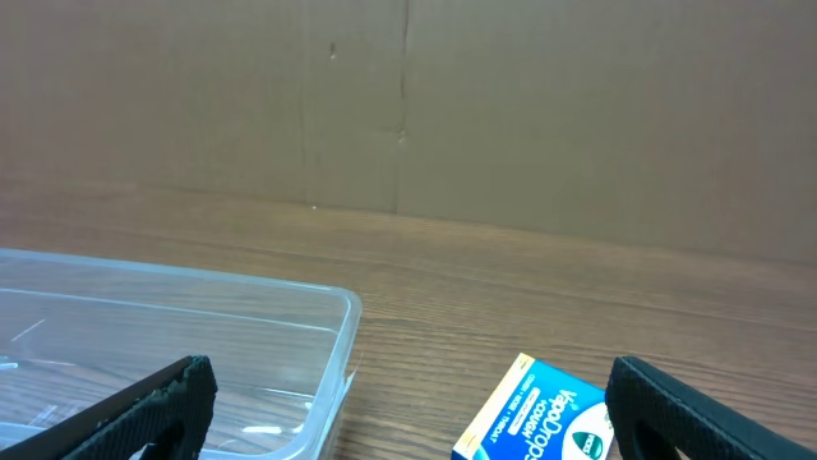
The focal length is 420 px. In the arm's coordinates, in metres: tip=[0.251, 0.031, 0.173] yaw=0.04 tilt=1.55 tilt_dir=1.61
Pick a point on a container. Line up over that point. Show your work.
Container: at (104, 318)
Spot straight below the gripper: below the picture
Error right in the picture ≈ -0.228 m
Error up in the picture ≈ 0.187 m
Picture right, in the arm's axes = (cos(yaw), sin(yaw)) = (cos(0.04), sin(0.04)) = (0.999, 0.040)
Picture up, in the arm's axes = (-sin(yaw), cos(yaw)) = (-0.040, 0.999)
Move = error right × picture right + error up × picture up = -0.228 × (0.999, 0.040) + 0.187 × (-0.040, 0.999) = (-0.235, 0.178) m
Goal = tip + move = (0.251, 0.031) + (-0.235, 0.178) = (0.016, 0.209) m
Distance to move = √((-0.235)² + 0.178²) = 0.295 m
Lined up already (within 0.02 m)? 0.295 ≥ 0.02, so no
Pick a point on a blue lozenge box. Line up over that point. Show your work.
Blue lozenge box: at (543, 419)
Spot straight below the gripper: below the picture
Error right in the picture ≈ 0.103 m
Error up in the picture ≈ 0.124 m
Picture right, in the arm's axes = (cos(yaw), sin(yaw)) = (cos(0.04), sin(0.04)) = (0.999, 0.040)
Picture up, in the arm's axes = (-sin(yaw), cos(yaw)) = (-0.040, 0.999)
Move = error right × picture right + error up × picture up = 0.103 × (0.999, 0.040) + 0.124 × (-0.040, 0.999) = (0.098, 0.128) m
Goal = tip + move = (0.251, 0.031) + (0.098, 0.128) = (0.349, 0.159) m
Distance to move = √(0.098² + 0.128²) = 0.161 m
Lined up already (within 0.02 m)? 0.161 ≥ 0.02, so no
